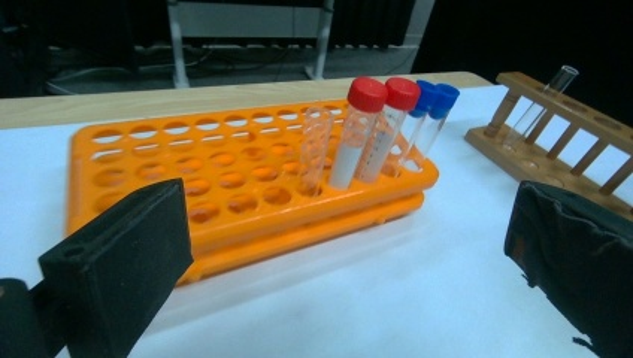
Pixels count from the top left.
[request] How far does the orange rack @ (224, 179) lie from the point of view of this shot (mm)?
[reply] Around 211 mm
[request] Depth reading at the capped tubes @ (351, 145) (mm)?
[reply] Around 192 mm
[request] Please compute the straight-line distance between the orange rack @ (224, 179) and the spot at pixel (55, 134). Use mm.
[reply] Around 194 mm
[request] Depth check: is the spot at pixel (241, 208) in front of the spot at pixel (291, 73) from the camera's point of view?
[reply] Yes
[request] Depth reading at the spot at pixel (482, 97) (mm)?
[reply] Around 507 mm
